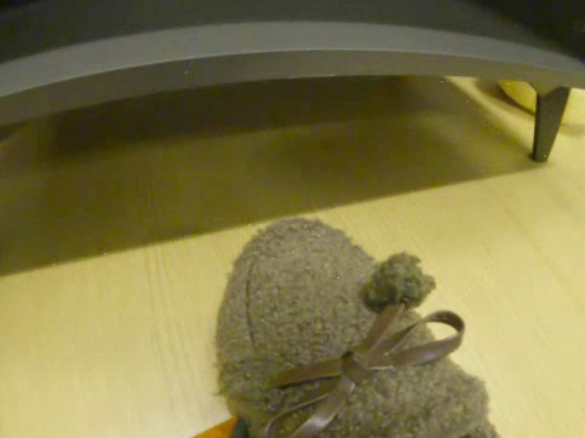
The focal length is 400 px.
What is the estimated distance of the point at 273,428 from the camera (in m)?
0.095

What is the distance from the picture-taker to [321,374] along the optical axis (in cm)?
10.5

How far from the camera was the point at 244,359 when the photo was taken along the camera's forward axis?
0.117 meters

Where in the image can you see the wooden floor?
(86, 300)

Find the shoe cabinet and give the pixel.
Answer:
[233,34]

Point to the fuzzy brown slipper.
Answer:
[342,359]

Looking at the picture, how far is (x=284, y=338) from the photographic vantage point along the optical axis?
11.8 cm

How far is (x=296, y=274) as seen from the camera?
0.140m
